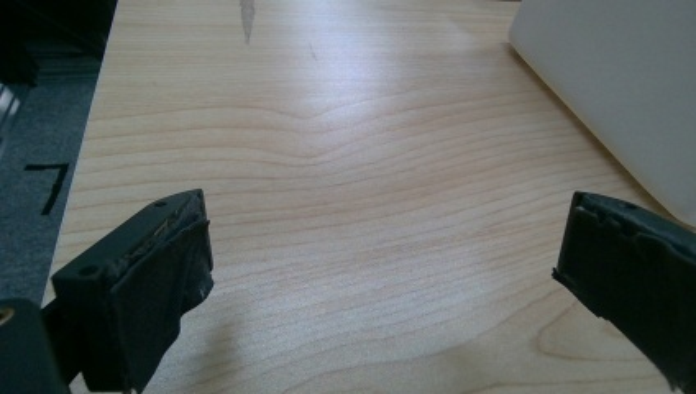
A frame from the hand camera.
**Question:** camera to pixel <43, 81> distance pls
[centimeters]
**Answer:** Around 74.0 centimeters.

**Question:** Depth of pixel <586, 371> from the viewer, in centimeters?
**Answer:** 10.5 centimeters.

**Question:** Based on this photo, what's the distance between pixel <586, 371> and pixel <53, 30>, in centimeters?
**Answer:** roughly 98.6 centimeters

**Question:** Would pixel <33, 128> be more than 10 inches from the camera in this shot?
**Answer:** Yes

